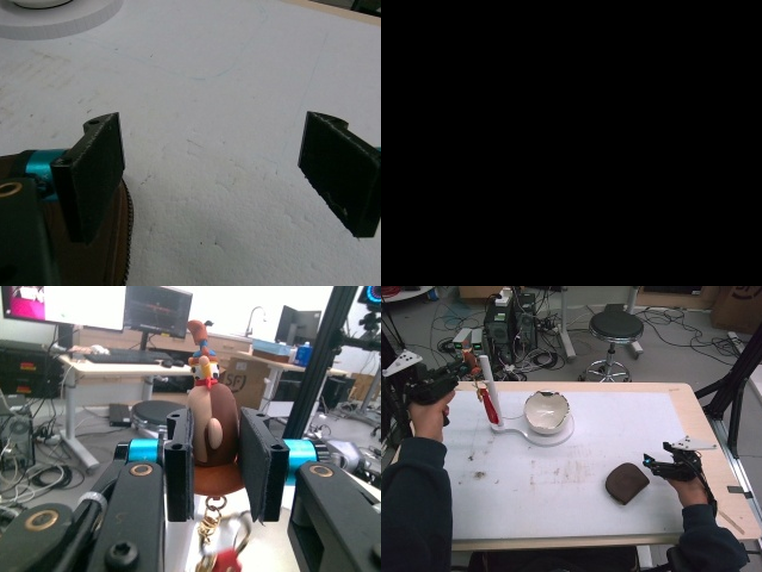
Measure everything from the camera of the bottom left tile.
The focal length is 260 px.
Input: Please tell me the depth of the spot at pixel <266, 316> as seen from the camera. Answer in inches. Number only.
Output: 136.7
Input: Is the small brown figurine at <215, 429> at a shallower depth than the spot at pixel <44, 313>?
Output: yes
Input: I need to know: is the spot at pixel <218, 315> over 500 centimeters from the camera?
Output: no
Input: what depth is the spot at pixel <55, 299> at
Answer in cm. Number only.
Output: 130.5
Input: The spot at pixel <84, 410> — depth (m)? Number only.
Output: 2.318
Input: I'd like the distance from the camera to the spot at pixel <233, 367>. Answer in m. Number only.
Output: 2.650
